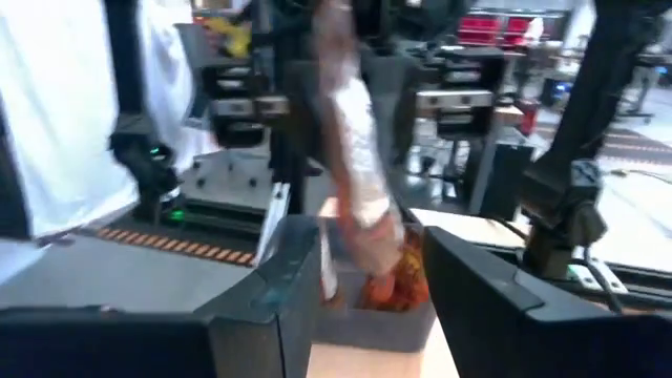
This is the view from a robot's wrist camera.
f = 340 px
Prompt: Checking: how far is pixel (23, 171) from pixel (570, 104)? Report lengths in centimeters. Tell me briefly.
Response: Approximately 244cm.

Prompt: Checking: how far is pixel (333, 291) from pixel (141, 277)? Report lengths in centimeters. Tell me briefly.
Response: Approximately 162cm.

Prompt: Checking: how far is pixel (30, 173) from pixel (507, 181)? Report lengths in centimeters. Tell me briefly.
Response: Approximately 275cm.

